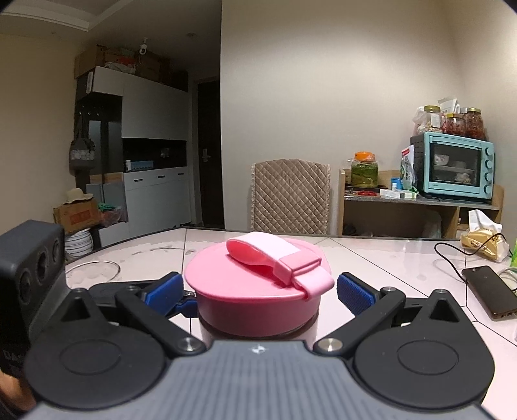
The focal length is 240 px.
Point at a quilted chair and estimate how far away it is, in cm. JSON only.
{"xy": [290, 197], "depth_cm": 119.6}
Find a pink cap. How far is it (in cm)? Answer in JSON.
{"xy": [255, 300], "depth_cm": 9.3}
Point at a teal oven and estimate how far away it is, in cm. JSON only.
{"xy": [452, 168], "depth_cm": 83.3}
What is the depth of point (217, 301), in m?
0.10
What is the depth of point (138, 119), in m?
1.95
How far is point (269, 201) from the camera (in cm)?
122.4
